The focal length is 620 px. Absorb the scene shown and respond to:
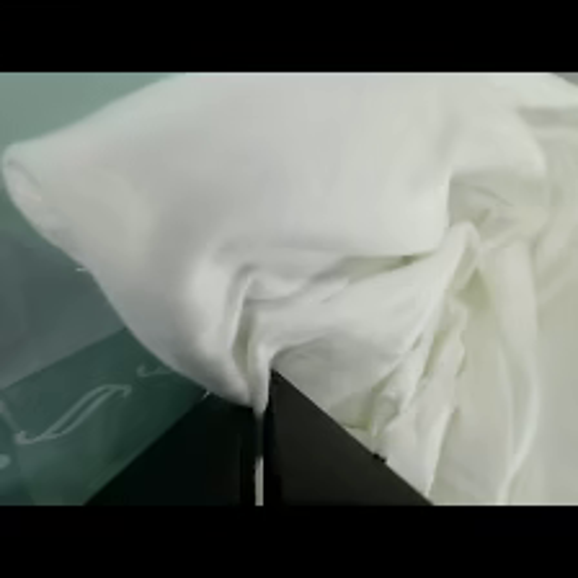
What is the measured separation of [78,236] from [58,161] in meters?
0.017

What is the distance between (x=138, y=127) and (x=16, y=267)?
4.2 cm

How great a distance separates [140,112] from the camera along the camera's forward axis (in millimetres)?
142

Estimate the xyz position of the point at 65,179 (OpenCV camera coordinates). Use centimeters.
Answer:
(-4.4, -2.6, 13.4)

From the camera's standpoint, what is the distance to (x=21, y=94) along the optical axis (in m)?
0.119

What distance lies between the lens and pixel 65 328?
0.148 meters

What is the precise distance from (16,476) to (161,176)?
84 mm

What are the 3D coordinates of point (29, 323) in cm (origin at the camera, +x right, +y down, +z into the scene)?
(-5.4, 0.6, 14.1)

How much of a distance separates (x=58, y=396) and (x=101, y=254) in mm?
39

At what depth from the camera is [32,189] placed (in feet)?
0.430

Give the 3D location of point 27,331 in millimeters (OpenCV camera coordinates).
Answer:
(-55, 7, 141)

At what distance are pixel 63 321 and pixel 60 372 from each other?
0.015 metres

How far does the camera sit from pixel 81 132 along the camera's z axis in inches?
5.32

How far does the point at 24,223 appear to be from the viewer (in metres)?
0.130

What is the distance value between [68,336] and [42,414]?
0.071ft

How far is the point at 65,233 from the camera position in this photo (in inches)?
5.47

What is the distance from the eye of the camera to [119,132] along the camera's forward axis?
141 millimetres

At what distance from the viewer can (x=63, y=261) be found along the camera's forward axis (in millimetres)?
140
